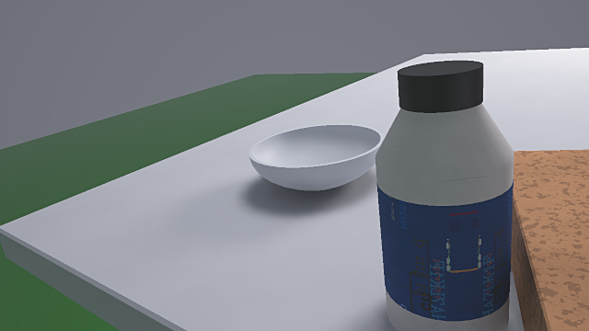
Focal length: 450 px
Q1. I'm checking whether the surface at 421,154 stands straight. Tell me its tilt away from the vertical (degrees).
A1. 31

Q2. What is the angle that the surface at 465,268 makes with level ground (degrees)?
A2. 90

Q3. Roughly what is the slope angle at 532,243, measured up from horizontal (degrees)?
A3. 1

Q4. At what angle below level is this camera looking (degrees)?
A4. 20

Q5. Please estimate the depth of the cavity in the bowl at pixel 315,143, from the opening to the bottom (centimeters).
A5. 3.0

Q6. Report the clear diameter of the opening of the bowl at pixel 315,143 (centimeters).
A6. 10.0

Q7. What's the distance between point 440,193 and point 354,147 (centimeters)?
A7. 22.9

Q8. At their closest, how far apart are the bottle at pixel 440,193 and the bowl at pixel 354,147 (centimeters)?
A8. 9.9

